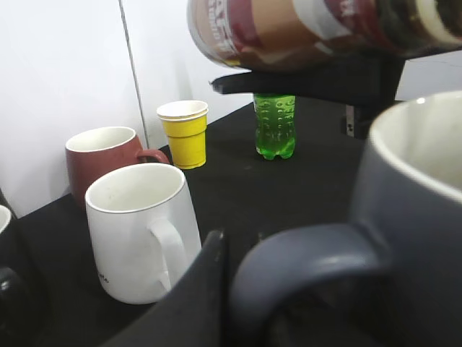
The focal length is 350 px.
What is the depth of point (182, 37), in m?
0.607
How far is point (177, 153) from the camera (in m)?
0.504
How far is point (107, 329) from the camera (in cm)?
26.4
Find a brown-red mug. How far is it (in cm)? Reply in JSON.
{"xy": [98, 151], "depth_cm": 37.7}
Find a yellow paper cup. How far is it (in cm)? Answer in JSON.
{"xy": [183, 118], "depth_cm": 47.8}
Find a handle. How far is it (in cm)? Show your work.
Position in the image: (164, 231)
Endpoints: (163, 253), (184, 246)
Apparent size = sqrt((184 - 163)**2 + (253 - 246)**2) = 22 px
Real size ~ 1.5 cm
Depth = focal length * real size / apparent size = 350 * 1.5 / 22 = 23.9 cm
